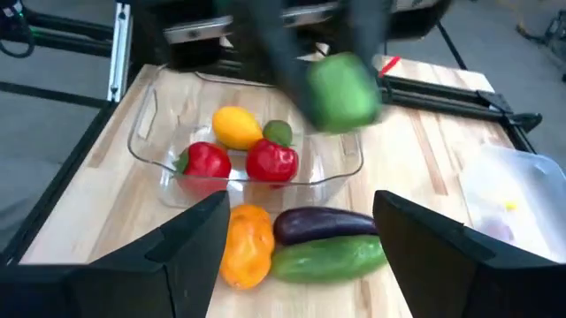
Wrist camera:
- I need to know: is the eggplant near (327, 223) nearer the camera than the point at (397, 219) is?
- nope
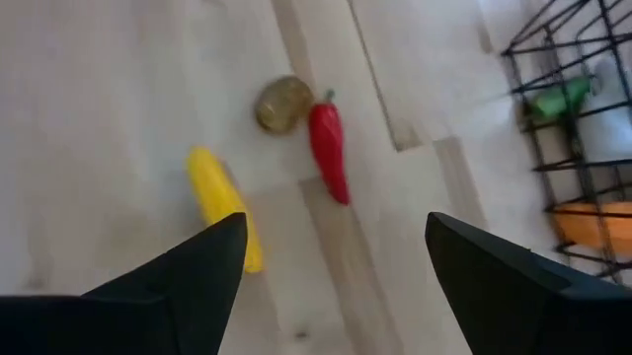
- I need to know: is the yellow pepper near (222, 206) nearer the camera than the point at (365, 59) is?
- yep
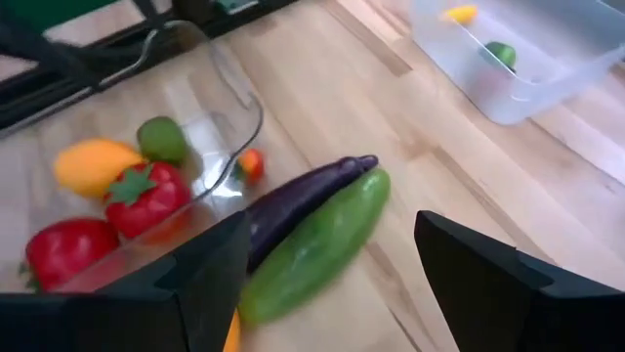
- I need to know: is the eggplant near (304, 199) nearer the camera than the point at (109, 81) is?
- yep
